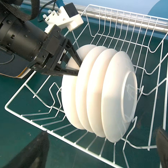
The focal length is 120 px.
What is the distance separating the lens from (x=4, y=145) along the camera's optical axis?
366 millimetres

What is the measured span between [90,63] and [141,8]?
39.9cm

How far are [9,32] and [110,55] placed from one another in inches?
6.88

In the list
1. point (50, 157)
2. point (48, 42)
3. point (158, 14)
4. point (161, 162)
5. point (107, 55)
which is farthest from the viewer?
point (158, 14)

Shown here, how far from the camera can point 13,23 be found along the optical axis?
180 millimetres

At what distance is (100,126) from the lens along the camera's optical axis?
235mm

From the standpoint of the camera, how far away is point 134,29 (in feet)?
1.535

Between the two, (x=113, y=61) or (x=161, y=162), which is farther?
(x=113, y=61)

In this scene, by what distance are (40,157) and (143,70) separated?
40.8cm

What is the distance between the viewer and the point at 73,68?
23.9cm

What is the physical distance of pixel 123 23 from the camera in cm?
45.6

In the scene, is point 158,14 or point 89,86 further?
point 158,14

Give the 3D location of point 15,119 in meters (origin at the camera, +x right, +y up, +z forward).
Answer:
(-0.197, -0.093, 0.397)

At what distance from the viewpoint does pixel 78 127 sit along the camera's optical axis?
10.43 inches

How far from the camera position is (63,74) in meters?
0.225

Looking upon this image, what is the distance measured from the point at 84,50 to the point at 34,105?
0.254 meters

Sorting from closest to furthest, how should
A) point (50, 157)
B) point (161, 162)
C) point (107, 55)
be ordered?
point (161, 162) → point (107, 55) → point (50, 157)

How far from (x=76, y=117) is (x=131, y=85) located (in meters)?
0.142

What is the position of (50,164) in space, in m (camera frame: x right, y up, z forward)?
(-0.078, -0.182, 0.331)

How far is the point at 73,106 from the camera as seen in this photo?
0.784ft

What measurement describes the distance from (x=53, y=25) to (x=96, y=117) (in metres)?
0.175

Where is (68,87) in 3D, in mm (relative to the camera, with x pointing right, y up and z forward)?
(-27, -4, 233)

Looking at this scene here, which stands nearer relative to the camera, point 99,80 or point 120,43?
point 99,80
